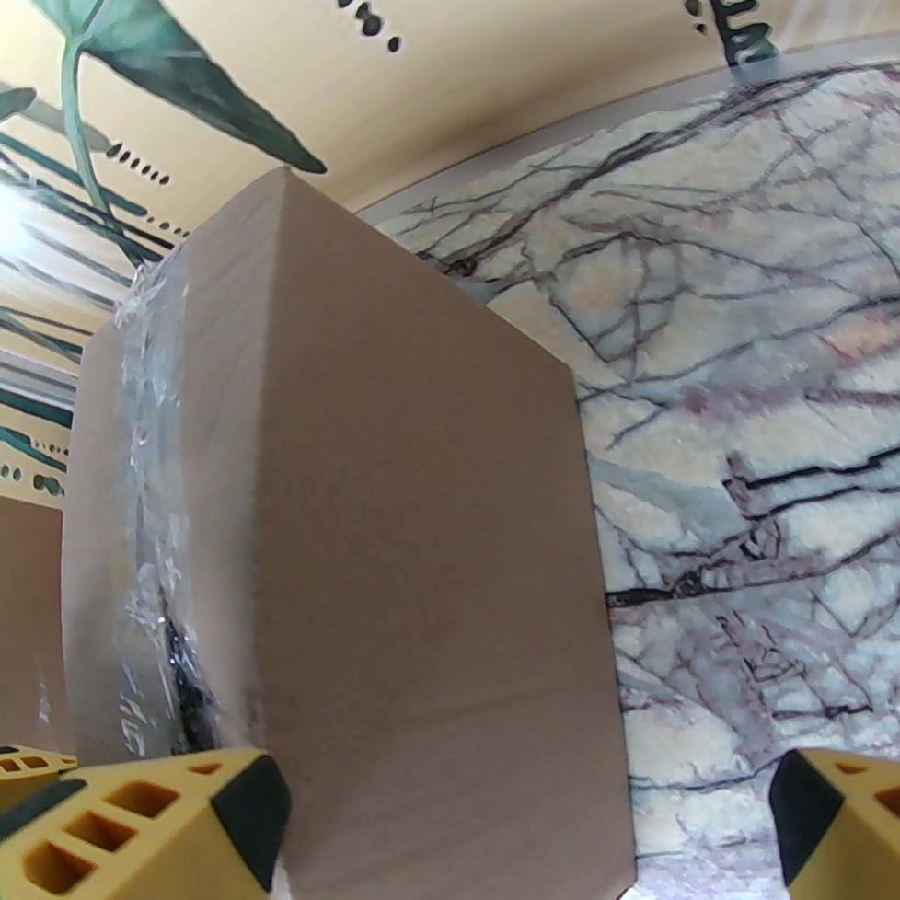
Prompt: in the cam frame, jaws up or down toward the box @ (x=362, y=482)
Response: Up.

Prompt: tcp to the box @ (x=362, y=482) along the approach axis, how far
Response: 2.4in.

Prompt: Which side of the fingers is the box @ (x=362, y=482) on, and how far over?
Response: Left by 1.6in.

